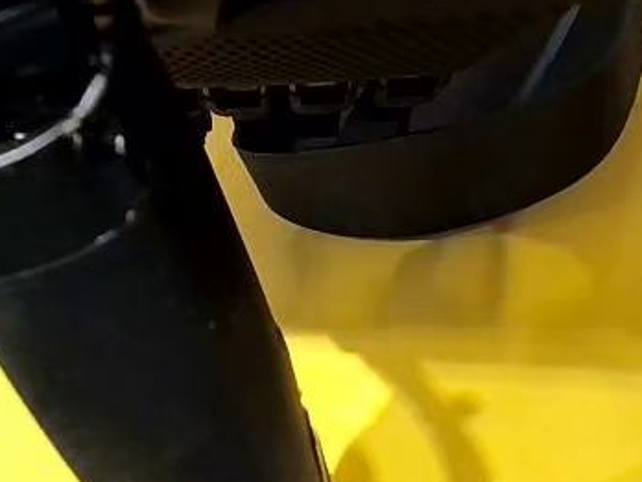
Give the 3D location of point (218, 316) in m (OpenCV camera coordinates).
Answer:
(-0.014, 0.010, 0.072)

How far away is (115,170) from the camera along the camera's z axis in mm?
59

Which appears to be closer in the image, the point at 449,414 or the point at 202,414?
the point at 202,414

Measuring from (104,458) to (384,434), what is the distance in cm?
9.5

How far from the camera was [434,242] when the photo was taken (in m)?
0.223

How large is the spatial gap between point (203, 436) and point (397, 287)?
0.459 ft

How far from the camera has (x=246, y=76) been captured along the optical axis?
7.0 cm

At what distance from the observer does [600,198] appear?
217mm

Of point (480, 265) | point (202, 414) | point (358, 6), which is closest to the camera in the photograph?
point (358, 6)

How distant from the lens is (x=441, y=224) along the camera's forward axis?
0.222 metres

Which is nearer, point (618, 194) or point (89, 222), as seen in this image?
point (89, 222)

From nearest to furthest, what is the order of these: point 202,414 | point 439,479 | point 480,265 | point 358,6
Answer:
1. point 358,6
2. point 202,414
3. point 439,479
4. point 480,265

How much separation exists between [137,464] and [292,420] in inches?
0.93

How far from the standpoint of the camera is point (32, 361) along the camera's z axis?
0.064 metres

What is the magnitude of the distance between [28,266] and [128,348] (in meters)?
0.015

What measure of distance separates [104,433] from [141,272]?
2.4cm

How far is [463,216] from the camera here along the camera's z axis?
8.65 inches

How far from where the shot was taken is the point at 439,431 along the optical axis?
148mm

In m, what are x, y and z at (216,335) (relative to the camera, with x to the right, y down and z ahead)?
(-0.014, 0.012, 0.072)

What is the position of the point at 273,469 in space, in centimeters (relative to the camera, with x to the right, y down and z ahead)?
(-0.7, 3.4, 8.0)

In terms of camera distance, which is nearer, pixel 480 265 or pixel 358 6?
pixel 358 6

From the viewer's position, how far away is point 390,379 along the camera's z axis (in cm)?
16.8
